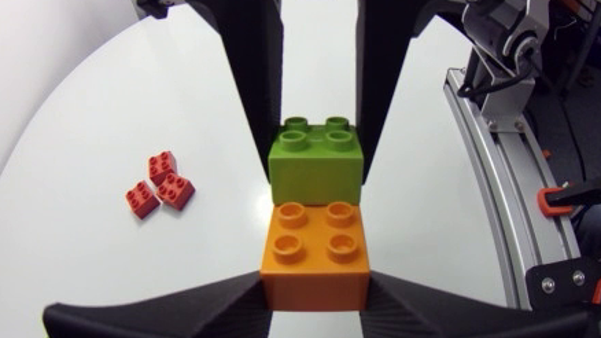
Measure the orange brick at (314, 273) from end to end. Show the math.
Real size ≈ 3.6 cm
Edges: (314, 206), (314, 311)
Apparent size = 311 - 206 = 105 px
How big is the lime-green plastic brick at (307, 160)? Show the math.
Real size ≈ 3.0 cm
Edges: (269, 160), (362, 160)
Apparent size = 362 - 269 = 93 px
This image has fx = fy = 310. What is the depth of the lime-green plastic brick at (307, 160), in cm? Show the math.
Distance from the camera = focal length · real size / apparent size = 310 · 3.0 / 93 = 10.0 cm
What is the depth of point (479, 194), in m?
0.30
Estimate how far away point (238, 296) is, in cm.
6.7
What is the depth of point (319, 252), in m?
0.09
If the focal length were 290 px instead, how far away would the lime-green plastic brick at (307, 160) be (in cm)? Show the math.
Distance from the camera = focal length · real size / apparent size = 290 · 3.0 / 93 = 9.4 cm
